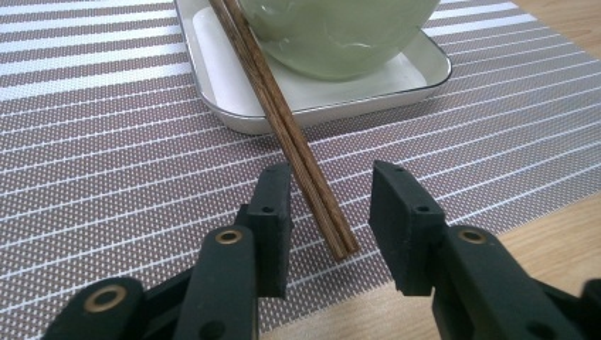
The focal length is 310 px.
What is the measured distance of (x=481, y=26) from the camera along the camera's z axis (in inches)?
10.27

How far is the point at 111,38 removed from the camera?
0.660 ft

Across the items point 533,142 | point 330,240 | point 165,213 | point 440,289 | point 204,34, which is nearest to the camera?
point 440,289

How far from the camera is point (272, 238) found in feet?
0.246

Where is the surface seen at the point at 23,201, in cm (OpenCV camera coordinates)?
(-11.9, 1.4, 13.0)

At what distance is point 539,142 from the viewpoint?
7.20 inches

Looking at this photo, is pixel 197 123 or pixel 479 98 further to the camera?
pixel 479 98

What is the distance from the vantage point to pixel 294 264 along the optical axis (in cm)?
12.6

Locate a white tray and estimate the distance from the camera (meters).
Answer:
[211, 78], 0.184 meters

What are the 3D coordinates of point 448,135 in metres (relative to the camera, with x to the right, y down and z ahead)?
(0.086, -0.020, 0.179)

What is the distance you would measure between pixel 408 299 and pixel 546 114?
0.167 m

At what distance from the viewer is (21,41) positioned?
0.627 ft

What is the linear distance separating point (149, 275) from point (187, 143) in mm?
67

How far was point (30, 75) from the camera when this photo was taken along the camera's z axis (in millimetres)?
175

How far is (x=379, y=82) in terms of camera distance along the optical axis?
19.5cm

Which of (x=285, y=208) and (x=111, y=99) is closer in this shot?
(x=285, y=208)

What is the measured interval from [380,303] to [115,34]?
228 mm

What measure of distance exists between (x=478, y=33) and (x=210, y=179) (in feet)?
0.816
